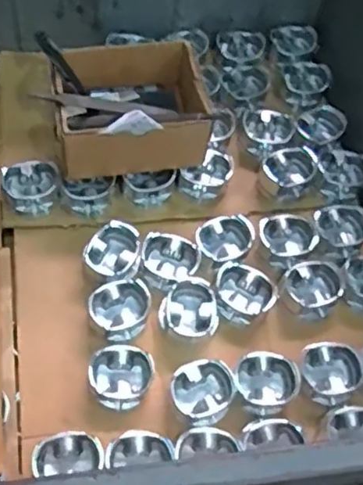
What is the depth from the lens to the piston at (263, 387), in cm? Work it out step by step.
Edges: (235, 384), (300, 384)
Real size across the view ≈ 7.9 cm
Size in the image = 300 - 235 = 65 px
Focal length ≈ 620 px
Distance from the camera = focal length * real size / size in the image = 620 * 7.9 / 65 = 75.4 cm
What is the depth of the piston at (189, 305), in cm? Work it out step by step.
Edges: (191, 277), (191, 340)
Real size across the view ≈ 8.1 cm
Size in the image = 340 - 277 = 63 px
Distance from the camera = focal length * real size / size in the image = 620 * 8.1 / 63 = 79.7 cm
